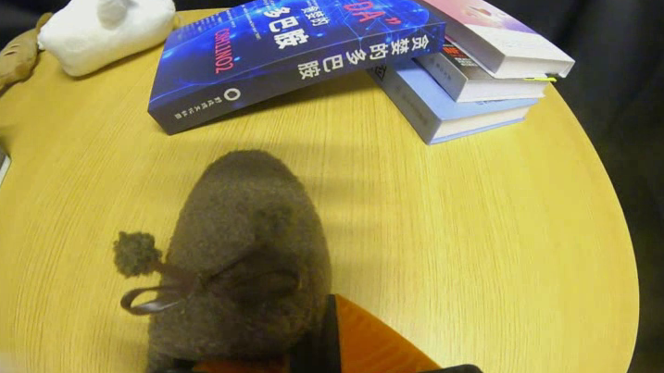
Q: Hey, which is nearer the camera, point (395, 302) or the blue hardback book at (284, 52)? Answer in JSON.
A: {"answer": "point (395, 302)"}
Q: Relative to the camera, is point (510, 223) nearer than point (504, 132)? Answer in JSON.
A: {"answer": true}
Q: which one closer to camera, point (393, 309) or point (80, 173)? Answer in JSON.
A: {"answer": "point (393, 309)"}
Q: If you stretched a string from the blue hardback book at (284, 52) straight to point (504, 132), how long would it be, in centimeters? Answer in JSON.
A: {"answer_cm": 23.1}
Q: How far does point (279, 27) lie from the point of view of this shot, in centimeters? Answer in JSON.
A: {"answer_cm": 24.0}
